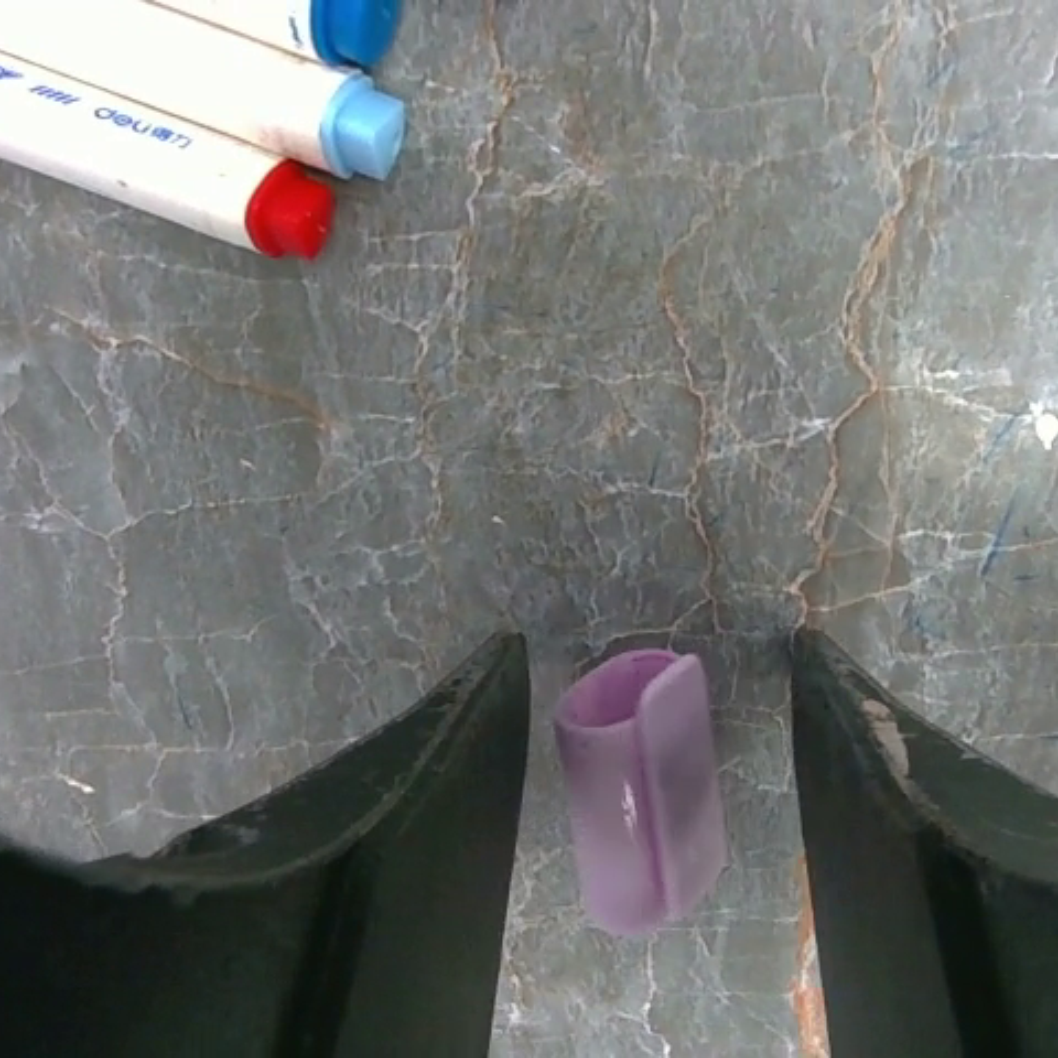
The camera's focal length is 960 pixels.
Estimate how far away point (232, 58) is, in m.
0.113
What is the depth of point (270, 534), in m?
0.149
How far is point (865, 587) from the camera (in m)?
0.147
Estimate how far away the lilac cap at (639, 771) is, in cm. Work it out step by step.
Physical size ≈ 3.9 cm
Edge pixels: (624, 656), (660, 925)
Size in pixels = √((660 - 624)² + (925 - 656)²) = 271 px
Distance from the camera = focal length · physical size / size in pixels = 960 · 3.9 / 271 = 13.8 cm
